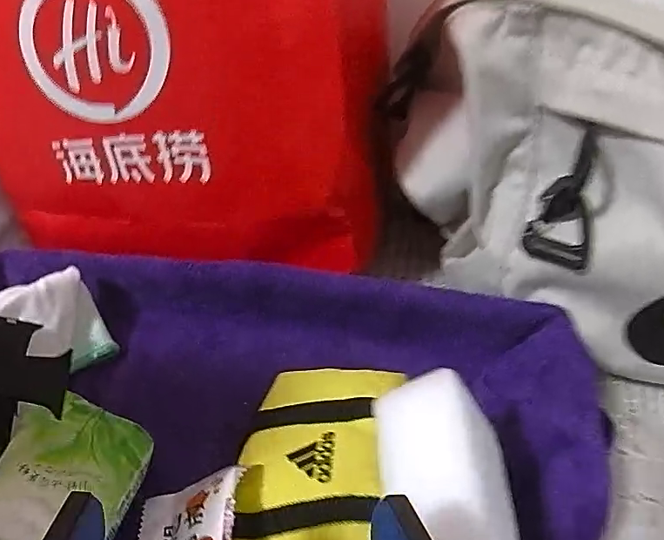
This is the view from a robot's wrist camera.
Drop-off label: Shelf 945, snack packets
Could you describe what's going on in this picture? Several small items, including a yellow Adidas item, a white block and a green package, lie on a purple cloth. Behind them stand a red bag with a white logo and Chinese writing, and a pale fabric bag with black hardware. The dark tips of a gripper show along the bottom edge.
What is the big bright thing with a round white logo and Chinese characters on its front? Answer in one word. Bag
What's the z-distance of the surface at [529, 58] from the camera? 20.9 centimetres
Which is closer to where the photo was taken from, the white sponge at [454, 462] or the spot at [663, 192]? the white sponge
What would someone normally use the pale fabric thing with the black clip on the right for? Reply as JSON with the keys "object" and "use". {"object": "bag", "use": "carrying belongings"}
Depth estimate for the green tissue pack at [63, 471], please. 17.7 centimetres
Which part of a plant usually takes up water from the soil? The roots
Has the red paper bag at [176, 36] got more than 39 centimetres of space between it and the camera? no
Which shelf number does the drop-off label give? Shelf 945
